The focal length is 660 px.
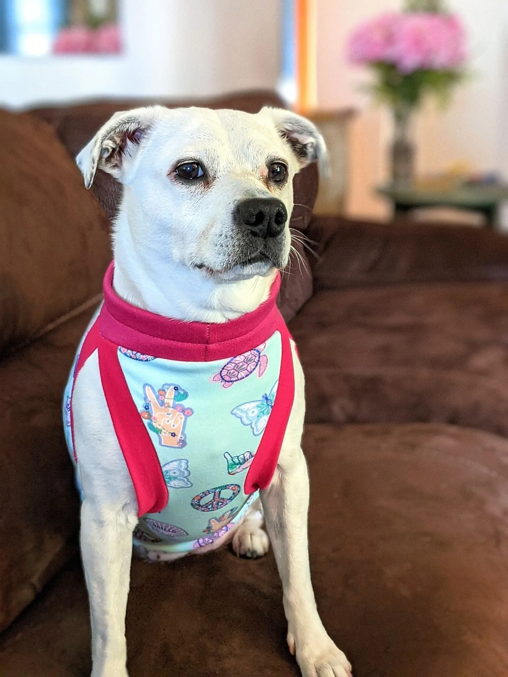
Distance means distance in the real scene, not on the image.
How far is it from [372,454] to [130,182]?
650mm

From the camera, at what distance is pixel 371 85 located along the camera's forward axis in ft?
11.1

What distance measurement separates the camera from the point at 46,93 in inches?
97.5

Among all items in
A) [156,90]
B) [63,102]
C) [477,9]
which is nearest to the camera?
[63,102]

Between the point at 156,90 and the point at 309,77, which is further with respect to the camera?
the point at 309,77

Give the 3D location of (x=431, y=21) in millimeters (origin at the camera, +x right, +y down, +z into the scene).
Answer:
(820, -1466, 3043)

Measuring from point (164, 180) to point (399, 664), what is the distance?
665 mm

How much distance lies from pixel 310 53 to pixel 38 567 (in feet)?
13.7

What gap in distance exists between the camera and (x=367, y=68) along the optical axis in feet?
11.3

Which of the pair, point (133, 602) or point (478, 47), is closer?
point (133, 602)

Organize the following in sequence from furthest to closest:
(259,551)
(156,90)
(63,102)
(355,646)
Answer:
(156,90)
(63,102)
(259,551)
(355,646)

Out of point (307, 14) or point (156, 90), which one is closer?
point (156, 90)

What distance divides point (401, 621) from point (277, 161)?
2.04 feet

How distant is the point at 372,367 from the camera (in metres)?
1.44

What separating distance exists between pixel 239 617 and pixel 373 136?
12.6ft

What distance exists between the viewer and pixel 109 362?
80 centimetres

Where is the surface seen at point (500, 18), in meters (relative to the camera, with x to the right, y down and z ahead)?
(1.55, -2.02, 4.16)

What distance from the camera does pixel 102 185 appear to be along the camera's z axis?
93 cm

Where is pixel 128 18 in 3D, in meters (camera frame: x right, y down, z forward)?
(-0.52, -1.32, 2.71)

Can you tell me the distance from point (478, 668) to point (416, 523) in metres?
0.27

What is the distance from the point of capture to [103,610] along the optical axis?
81 centimetres

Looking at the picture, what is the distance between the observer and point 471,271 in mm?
1862

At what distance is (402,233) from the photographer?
5.74 feet
